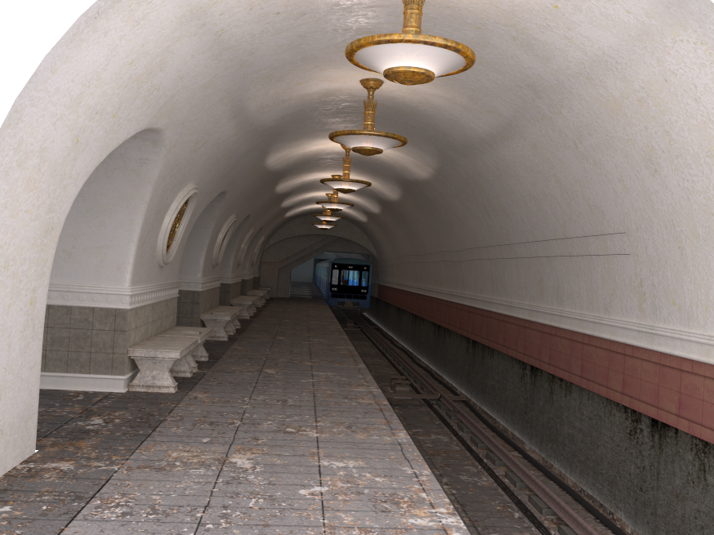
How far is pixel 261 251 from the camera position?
32338 millimetres

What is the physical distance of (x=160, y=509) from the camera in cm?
465

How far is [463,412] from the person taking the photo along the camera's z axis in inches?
500

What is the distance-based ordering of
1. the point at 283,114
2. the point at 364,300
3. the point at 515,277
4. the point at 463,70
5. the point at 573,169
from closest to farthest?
the point at 463,70, the point at 573,169, the point at 283,114, the point at 515,277, the point at 364,300

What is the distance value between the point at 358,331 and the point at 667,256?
84.0 ft

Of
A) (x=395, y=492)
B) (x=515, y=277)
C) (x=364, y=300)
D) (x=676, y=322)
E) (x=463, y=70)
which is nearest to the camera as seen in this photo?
(x=395, y=492)

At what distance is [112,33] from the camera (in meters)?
4.75

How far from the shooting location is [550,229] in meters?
9.92

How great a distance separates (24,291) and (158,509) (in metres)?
1.91

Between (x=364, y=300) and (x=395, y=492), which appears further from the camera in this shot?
(x=364, y=300)

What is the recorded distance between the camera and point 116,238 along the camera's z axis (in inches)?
334

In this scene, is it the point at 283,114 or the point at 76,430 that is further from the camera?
the point at 283,114

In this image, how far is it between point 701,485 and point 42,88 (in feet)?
20.4

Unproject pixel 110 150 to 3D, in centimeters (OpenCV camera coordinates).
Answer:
(-209, -99, 623)

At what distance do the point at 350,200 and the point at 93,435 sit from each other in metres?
18.8

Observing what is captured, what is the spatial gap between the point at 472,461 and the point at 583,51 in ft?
21.6

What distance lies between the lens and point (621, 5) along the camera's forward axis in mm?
5213

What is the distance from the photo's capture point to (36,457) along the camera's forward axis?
5.65 metres

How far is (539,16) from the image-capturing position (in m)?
6.02

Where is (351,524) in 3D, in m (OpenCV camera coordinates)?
(-0.03, 1.61, 4.55)

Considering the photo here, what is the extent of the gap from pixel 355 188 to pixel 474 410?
4829 millimetres

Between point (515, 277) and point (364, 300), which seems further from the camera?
point (364, 300)

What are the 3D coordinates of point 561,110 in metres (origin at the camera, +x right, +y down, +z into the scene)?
(2.12, -1.63, 7.46)
